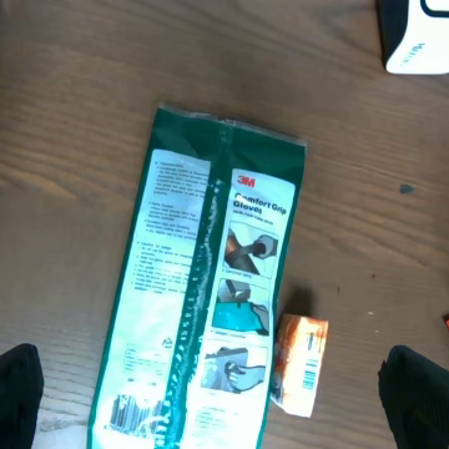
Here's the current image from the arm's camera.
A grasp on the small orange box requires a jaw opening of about 3.5 centimetres.
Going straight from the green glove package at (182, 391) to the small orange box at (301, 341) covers 10.0 centimetres.
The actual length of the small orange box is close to 7.5 centimetres.
